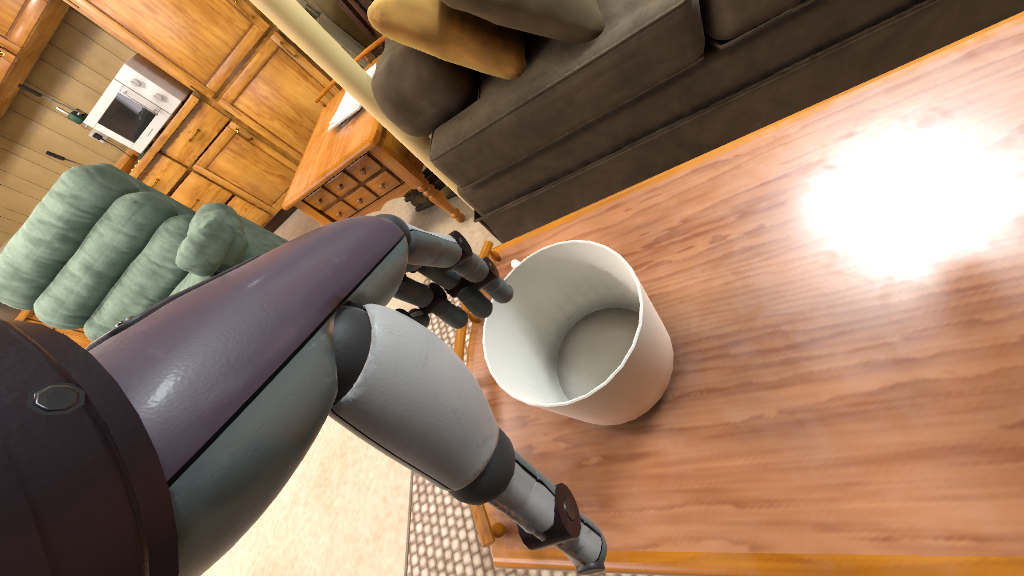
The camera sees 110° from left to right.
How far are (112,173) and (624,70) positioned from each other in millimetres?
2293

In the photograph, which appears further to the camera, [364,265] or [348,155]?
[348,155]

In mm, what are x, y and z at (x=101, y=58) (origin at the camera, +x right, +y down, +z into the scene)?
(-2660, -1487, 2333)

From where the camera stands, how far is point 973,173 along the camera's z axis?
0.38 meters

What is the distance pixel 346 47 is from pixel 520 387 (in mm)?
2489

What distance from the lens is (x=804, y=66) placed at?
75.1 centimetres

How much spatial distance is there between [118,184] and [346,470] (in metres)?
1.73

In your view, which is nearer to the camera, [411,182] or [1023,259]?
[1023,259]

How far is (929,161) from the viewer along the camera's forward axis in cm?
40.4

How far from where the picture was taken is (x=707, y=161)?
1.840ft

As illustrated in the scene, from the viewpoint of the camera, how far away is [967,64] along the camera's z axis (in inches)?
16.69

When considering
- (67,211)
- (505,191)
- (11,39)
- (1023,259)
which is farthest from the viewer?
(11,39)

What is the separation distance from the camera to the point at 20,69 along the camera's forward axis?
213.9 cm

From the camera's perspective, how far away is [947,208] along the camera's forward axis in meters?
0.38

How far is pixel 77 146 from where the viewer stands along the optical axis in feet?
8.55

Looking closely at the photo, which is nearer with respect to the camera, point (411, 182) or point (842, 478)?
point (842, 478)

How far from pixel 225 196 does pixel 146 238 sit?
3.268 ft

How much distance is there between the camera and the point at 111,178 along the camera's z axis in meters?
1.65

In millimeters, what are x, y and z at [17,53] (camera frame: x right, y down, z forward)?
(-2747, -1302, 2000)

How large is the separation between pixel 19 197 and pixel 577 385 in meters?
4.47

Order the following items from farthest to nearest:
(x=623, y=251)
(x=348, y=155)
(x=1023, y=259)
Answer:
(x=348, y=155), (x=623, y=251), (x=1023, y=259)

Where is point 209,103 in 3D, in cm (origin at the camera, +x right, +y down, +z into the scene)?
(-184.5, -112.5, 219.5)

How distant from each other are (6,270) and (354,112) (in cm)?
169.8
